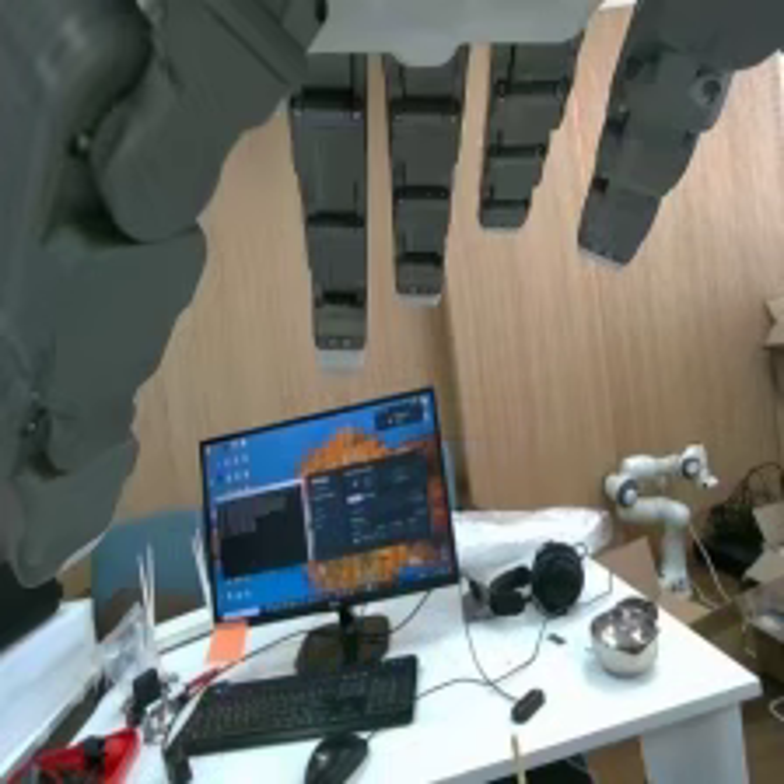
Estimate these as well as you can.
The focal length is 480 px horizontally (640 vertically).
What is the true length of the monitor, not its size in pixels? About 54.2 cm
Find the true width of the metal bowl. About 9.9 cm
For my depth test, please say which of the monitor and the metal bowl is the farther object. The monitor
